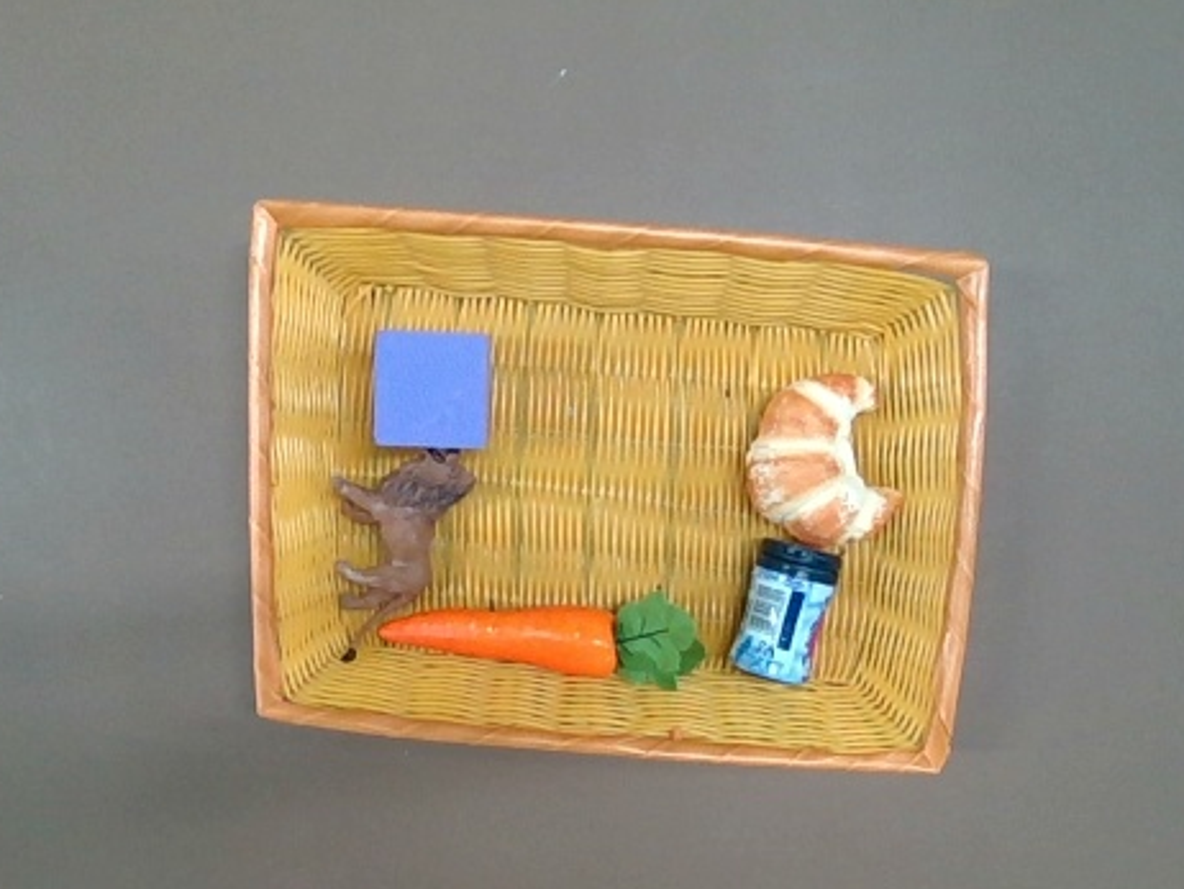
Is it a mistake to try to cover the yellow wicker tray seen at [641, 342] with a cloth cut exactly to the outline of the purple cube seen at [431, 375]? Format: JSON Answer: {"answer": "yes"}
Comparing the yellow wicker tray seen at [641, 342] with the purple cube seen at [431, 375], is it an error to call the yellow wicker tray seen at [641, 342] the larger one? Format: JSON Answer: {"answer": "no"}
